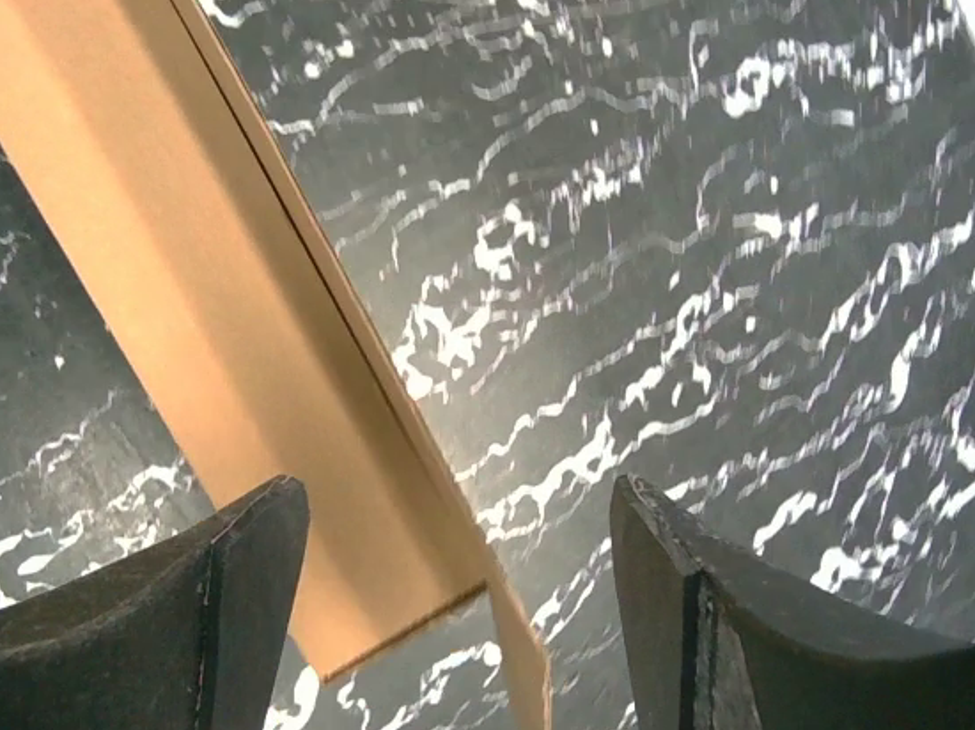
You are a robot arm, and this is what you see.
Prompt: How far should the end effector advance along its axis to be level with the box located at column 87, row 55? Answer in centimeters.
Response: 12.8

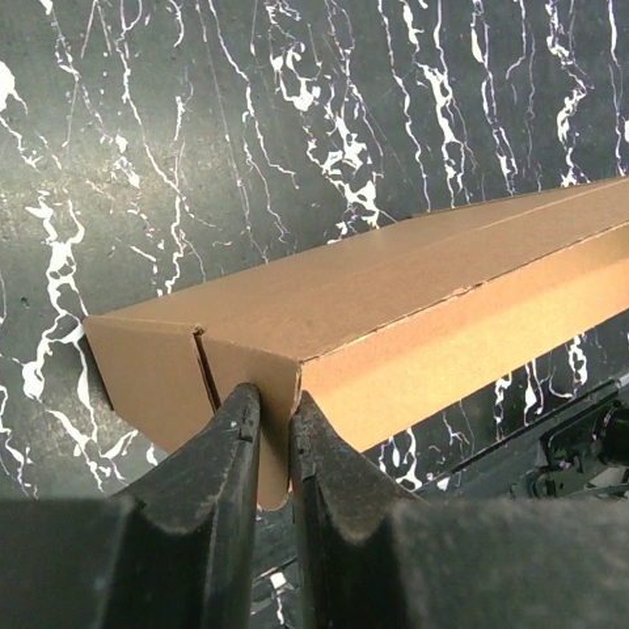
Prompt: How far should the end effector advance along its axis to be level with the box located at column 413, row 278? Answer in centimeters.
Response: 5.3

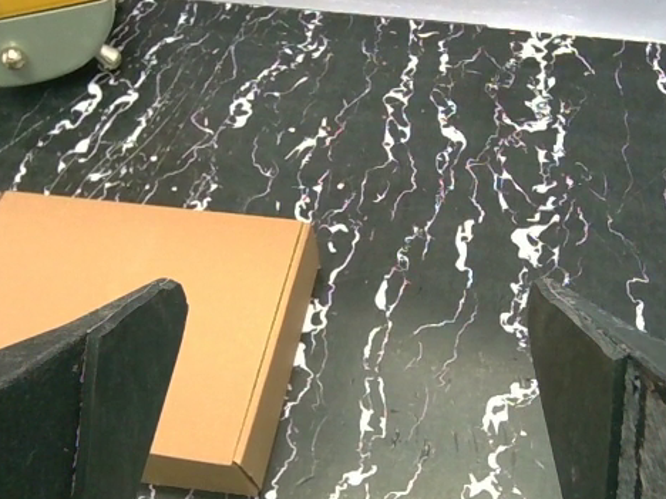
Prompt: How far should the end effector advance along its axis to be level with the box located at column 57, row 255? Answer in centimeters.
Response: 19.4

